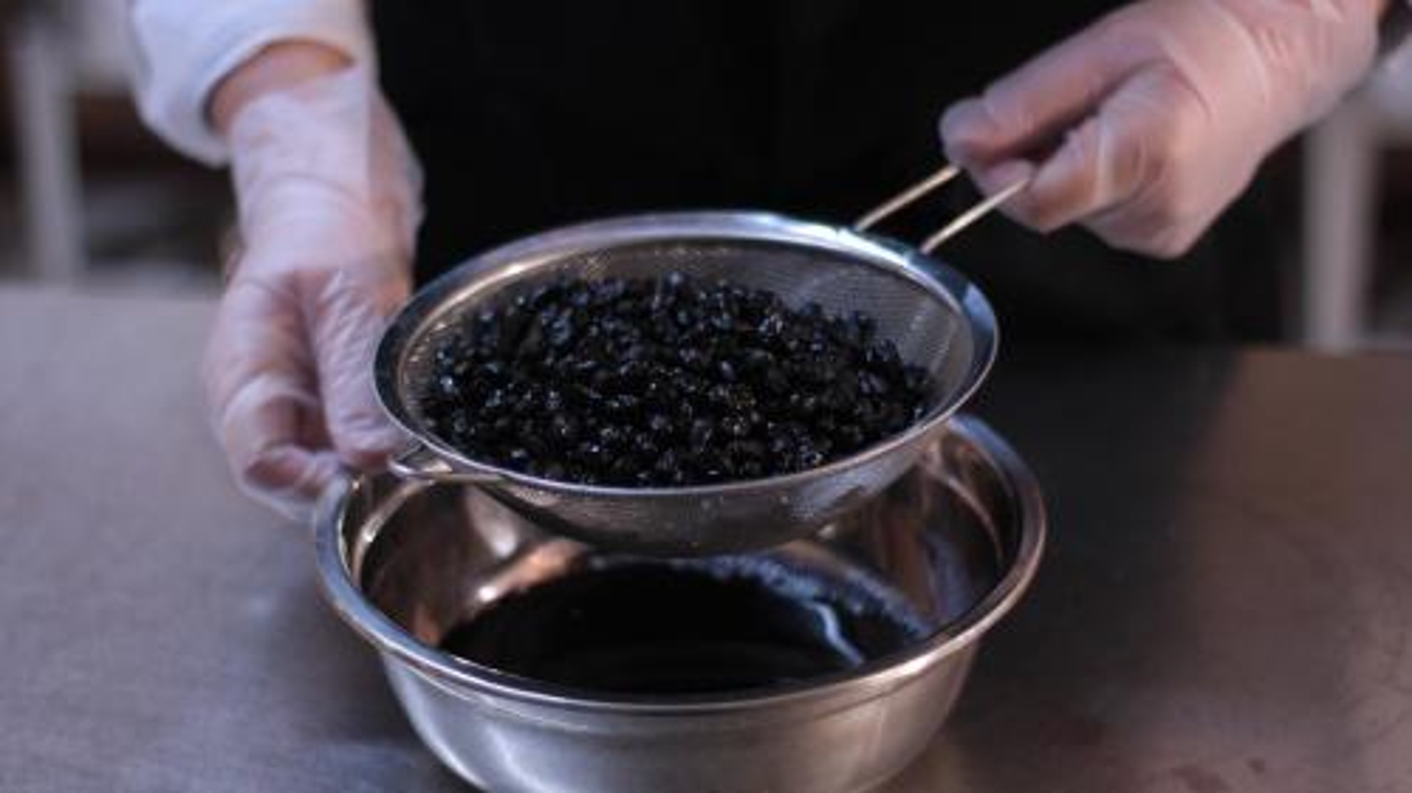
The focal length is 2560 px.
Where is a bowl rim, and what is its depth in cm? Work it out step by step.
Position in the image: (693, 704)
Endpoints: (343, 619), (1032, 579)
Apparent size = √((1032 - 343)² + (619 - 579)²) = 690 px
Real size ≈ 18.6 cm
Depth = focal length · real size / apparent size = 2560 · 18.6 / 690 = 69.0 cm
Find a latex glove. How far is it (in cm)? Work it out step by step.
Position in the image: (312, 289)
Endpoints: (283, 509), (340, 74)
Apparent size = √((340 - 283)² + (509 - 74)²) = 439 px
Real size ≈ 14.2 cm
Depth = focal length · real size / apparent size = 2560 · 14.2 / 439 = 82.8 cm
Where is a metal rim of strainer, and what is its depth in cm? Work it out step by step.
Position in the image: (667, 229)
Endpoints: (374, 365), (984, 303)
Apparent size = √((984 - 374)² + (365 - 303)²) = 613 px
Real size ≈ 19.1 cm
Depth = focal length · real size / apparent size = 2560 · 19.1 / 613 = 79.8 cm
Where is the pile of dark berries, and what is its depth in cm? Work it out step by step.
Position in the image: (665, 382)
Endpoints: (433, 382), (924, 388)
Apparent size = √((924 - 433)² + (388 - 382)²) = 491 px
Real size ≈ 14.1 cm
Depth = focal length · real size / apparent size = 2560 · 14.1 / 491 = 73.5 cm
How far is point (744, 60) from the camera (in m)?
0.94
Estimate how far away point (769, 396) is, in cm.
73.2
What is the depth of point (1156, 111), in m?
0.81
